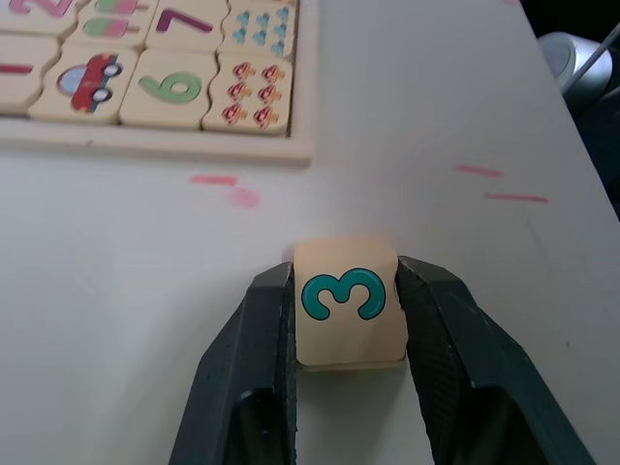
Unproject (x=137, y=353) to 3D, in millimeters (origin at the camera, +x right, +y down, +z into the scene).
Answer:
(-42, 29, 91)

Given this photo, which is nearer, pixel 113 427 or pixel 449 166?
pixel 113 427

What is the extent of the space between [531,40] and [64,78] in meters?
0.192

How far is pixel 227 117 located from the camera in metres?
0.124

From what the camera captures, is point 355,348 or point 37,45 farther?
point 37,45

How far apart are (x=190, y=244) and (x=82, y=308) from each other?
0.101 ft

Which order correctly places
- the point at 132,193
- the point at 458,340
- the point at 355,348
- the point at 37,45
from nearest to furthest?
the point at 458,340 → the point at 355,348 → the point at 132,193 → the point at 37,45

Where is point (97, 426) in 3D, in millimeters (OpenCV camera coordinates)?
(-47, 43, 82)

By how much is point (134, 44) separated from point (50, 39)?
0.029 meters

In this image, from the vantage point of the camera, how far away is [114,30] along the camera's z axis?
139mm

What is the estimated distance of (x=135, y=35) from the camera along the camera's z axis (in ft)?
0.456

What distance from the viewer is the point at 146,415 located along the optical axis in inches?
3.32

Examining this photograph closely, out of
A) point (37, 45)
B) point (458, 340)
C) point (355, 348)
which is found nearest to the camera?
point (458, 340)

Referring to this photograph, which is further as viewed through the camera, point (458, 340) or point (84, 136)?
point (84, 136)

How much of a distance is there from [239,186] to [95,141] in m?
0.048

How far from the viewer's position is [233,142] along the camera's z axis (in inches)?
4.80

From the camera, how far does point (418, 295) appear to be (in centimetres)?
8.4

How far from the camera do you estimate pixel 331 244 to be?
10.1 cm

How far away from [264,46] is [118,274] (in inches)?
3.87

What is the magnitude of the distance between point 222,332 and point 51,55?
124 millimetres

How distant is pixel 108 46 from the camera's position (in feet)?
0.442

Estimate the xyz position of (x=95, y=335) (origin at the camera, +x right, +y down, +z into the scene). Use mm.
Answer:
(-53, 25, 92)

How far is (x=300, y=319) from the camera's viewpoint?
9.3 centimetres
